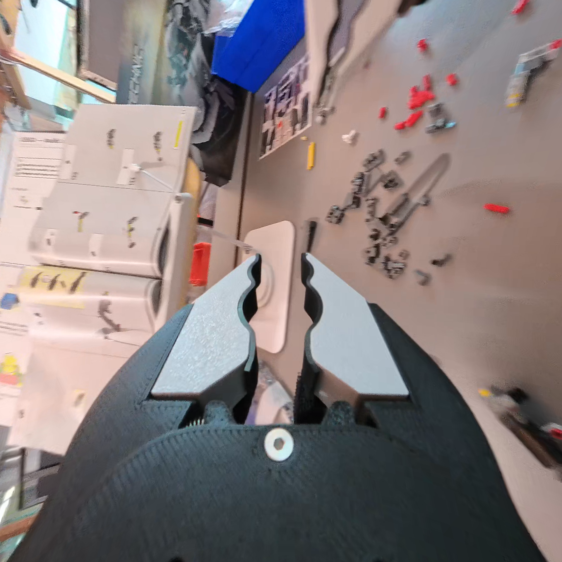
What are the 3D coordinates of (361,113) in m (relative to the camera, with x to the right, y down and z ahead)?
(0.106, -0.219, 0.308)

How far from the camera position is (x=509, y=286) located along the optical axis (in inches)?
7.06

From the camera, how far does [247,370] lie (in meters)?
0.070

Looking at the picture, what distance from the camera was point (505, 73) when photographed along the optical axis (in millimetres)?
196

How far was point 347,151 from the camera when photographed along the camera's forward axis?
1.054 feet

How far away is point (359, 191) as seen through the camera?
0.951ft

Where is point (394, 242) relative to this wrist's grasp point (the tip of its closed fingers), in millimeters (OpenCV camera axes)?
(120, -26, 100)

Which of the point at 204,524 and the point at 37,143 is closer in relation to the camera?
the point at 204,524

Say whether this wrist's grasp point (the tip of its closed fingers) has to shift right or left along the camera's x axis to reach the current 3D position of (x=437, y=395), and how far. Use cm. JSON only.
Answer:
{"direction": "right", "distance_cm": 4.1}

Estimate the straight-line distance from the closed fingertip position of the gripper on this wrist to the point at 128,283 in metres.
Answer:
0.238

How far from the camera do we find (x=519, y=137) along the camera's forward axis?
0.184 meters

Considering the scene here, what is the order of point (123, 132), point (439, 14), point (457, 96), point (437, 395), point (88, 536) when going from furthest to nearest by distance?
point (123, 132) > point (439, 14) > point (457, 96) > point (437, 395) > point (88, 536)

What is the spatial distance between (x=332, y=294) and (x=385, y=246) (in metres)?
0.192

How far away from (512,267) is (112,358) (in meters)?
0.443

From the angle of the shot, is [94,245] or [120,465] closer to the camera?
[120,465]

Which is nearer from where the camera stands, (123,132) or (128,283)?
(128,283)

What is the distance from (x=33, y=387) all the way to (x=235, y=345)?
1.409 feet

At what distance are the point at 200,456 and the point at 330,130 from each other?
40.9cm

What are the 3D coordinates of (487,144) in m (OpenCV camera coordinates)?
(0.175, -0.116, 0.200)

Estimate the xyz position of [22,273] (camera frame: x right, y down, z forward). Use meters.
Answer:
(-0.344, -0.010, 0.313)

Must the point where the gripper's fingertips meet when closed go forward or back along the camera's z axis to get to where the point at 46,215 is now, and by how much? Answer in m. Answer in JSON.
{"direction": "forward", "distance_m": 0.172}

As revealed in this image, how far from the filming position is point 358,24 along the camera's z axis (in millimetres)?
152

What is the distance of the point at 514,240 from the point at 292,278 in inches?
10.22

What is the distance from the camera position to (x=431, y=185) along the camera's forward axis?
0.753ft

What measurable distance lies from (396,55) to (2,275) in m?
0.613

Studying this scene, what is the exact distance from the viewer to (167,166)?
32.4cm

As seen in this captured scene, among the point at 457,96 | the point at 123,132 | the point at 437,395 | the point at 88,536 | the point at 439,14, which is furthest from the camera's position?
the point at 123,132
